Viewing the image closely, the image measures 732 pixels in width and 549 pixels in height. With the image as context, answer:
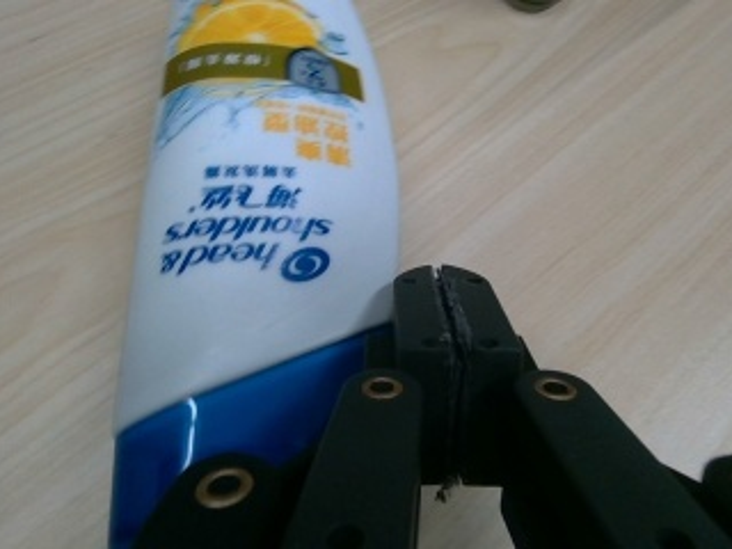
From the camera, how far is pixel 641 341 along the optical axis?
0.417 ft

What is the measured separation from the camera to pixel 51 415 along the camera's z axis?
11.9 cm

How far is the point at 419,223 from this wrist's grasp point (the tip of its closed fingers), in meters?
0.039

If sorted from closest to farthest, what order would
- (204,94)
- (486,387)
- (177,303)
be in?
(486,387)
(177,303)
(204,94)

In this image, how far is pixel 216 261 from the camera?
111 mm

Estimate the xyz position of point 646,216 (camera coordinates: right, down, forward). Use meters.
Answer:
(0.085, -0.018, 0.146)

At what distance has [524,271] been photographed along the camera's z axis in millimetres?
137

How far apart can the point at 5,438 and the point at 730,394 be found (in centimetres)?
17.5

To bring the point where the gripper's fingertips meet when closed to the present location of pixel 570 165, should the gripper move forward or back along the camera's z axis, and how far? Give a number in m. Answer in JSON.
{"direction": "forward", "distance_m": 0.042}

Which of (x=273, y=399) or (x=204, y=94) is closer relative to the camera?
(x=273, y=399)

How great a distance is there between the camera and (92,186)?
0.492 feet

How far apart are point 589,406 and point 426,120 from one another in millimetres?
121

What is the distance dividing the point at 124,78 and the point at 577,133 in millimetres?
153

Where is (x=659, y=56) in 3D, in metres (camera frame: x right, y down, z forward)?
(0.111, -0.082, 0.180)

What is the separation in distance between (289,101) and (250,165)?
0.072 ft

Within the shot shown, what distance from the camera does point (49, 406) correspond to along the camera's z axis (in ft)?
0.394

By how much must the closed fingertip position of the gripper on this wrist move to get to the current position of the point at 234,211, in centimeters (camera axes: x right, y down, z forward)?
(-4.6, -2.2, 0.3)

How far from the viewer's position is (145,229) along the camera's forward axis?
0.402 feet

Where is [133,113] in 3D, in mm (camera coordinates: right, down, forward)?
(-75, -52, 164)

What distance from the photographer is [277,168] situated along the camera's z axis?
120 mm

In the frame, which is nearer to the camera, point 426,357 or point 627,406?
point 426,357

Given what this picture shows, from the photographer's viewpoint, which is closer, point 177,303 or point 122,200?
point 177,303

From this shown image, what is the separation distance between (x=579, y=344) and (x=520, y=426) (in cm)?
6.9

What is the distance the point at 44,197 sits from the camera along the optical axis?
5.82 inches

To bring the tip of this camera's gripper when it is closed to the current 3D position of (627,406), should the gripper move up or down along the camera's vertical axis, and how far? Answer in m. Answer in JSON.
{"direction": "down", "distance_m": 0.025}

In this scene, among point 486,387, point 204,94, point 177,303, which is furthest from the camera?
point 204,94

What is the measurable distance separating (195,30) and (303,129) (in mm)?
49
